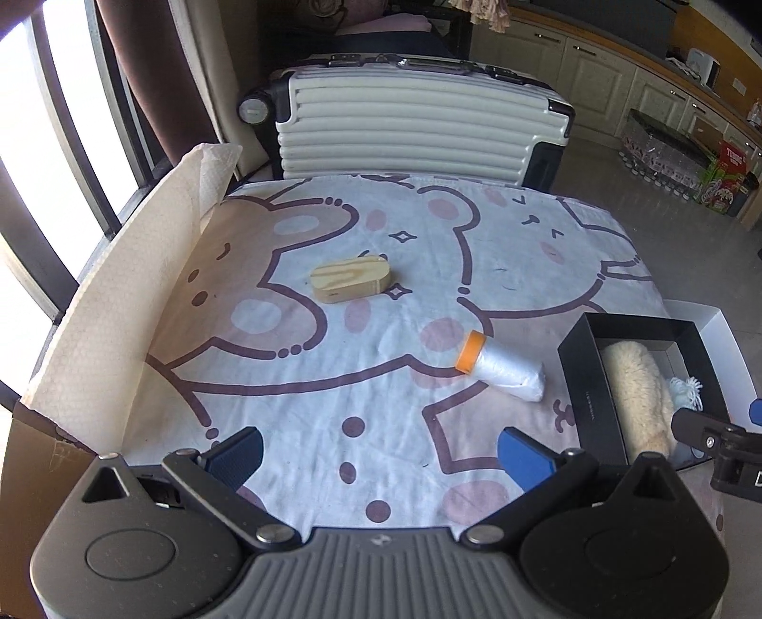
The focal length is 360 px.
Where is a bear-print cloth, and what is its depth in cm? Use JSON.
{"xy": [334, 372], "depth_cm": 35.1}
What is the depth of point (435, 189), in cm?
52.1
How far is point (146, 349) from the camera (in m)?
0.366
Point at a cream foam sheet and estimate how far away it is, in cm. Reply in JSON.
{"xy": [124, 305], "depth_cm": 29.0}
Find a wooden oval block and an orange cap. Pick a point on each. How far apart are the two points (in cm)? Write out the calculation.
Wooden oval block: at (351, 285), depth ~ 38.6 cm
Orange cap: at (471, 352), depth ~ 32.0 cm
Difference across the image ~ 13.6 cm
Depth difference = 38.6 - 32.0 = 6.6 cm
Total distance = sqrt(difference across the image**2 + depth difference**2) = sqrt(13.6**2 + 6.6**2) = 15.1 cm
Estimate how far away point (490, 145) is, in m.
0.493
